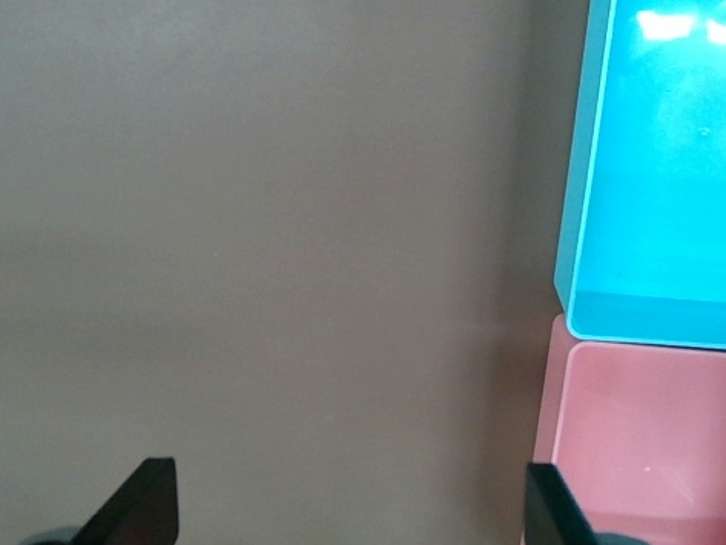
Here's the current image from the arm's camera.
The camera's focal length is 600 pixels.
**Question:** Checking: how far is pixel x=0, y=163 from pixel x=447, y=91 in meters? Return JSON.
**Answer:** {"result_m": 0.419}

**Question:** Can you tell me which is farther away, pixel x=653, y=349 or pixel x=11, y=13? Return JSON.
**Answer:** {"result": "pixel x=11, y=13"}

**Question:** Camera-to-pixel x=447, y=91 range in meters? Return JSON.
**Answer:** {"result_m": 0.507}

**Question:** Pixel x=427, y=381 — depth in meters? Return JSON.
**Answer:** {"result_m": 0.579}

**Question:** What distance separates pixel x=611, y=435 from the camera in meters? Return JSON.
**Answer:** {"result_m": 0.573}

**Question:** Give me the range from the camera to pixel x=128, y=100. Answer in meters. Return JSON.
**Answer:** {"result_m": 0.539}

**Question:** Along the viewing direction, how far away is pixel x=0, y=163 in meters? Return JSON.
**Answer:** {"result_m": 0.567}

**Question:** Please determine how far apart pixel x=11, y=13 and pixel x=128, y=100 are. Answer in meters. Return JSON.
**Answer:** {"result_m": 0.124}

